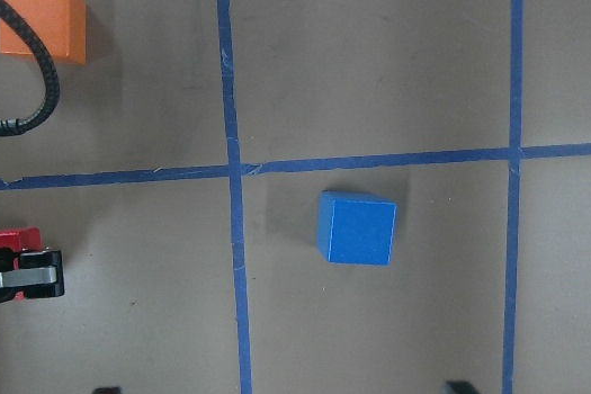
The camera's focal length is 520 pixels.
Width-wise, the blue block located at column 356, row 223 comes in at 5.8 centimetres.
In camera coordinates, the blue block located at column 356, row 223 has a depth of 39.1 centimetres.
